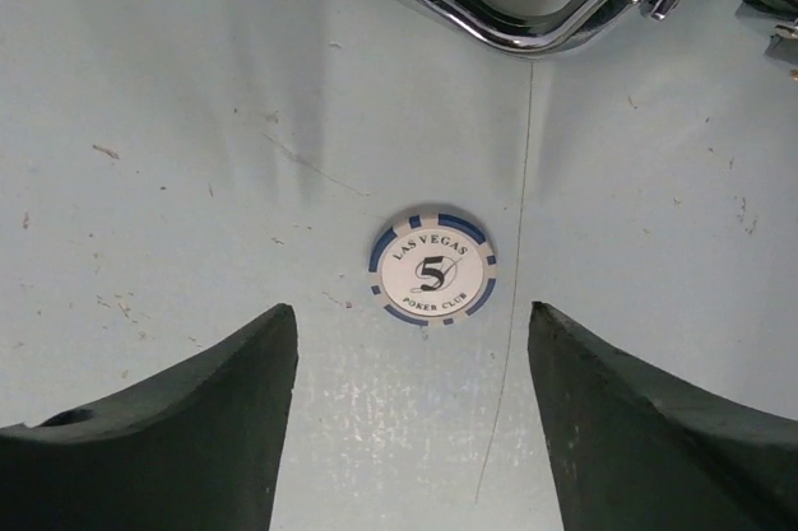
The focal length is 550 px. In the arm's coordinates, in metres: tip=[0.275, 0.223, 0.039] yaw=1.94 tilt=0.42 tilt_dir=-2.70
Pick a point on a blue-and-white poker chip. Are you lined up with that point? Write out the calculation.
Blue-and-white poker chip: at (434, 255)
Where the gripper would land: (415, 266)
Gap right in the image ≈ 0.006 m
Gap up in the image ≈ 0.003 m
Image right, in the arm's axes = (cos(yaw), sin(yaw)) = (cos(1.94), sin(1.94)) = (-0.361, 0.933)
Image up, in the arm's axes = (-sin(yaw), cos(yaw)) = (-0.933, -0.361)
Move = gap right × image right + gap up × image up = 0.006 × (-0.361, 0.933) + 0.003 × (-0.933, -0.361) = (-0.005, 0.005) m
Goal = tip + move = (0.275, 0.223) + (-0.005, 0.005) = (0.270, 0.228) m
Distance to move = √((-0.005)² + 0.005²) = 0.007 m
Lined up (within 0.02 m)? 0.007 < 0.02, so yes
